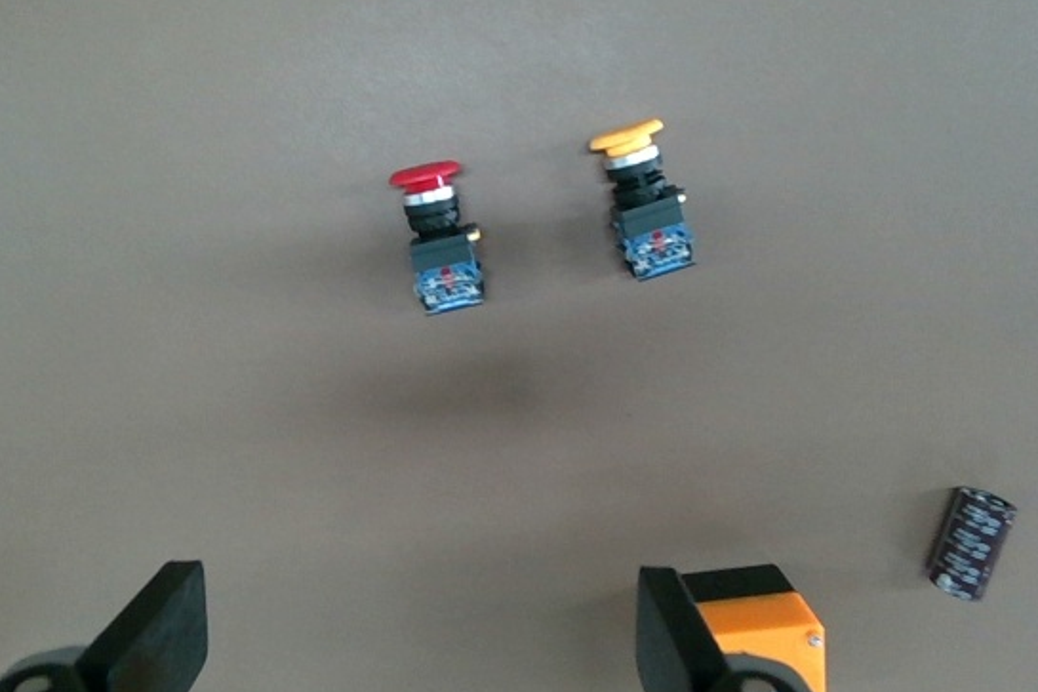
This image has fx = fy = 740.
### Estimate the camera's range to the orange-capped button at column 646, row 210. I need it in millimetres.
389 mm

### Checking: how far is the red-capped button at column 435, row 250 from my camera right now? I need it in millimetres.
391 mm

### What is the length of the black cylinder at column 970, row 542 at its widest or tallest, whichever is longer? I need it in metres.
0.066 m

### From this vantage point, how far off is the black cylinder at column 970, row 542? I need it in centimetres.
43.7 cm

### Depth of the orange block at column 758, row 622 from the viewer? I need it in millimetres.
414 mm

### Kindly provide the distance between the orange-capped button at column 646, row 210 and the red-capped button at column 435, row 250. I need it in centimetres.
11.4 cm

